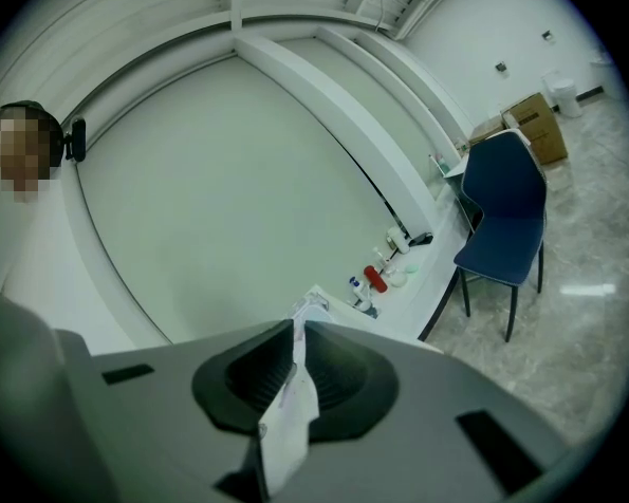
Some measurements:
The vector from the surface at (396, 222) to the surface at (238, 327) has a length of one hundred sixteen centimetres.
The vector from the surface at (180, 183) to the surface at (322, 293) has a length of eighty-five centimetres.
The vector from the surface at (392, 302) to the surface at (297, 155) has a length of ninety-five centimetres.
The estimated depth of the surface at (297, 155) from the camera is eighty-one centimetres.
The camera is separated from the surface at (392, 302) by seventy-nine centimetres.
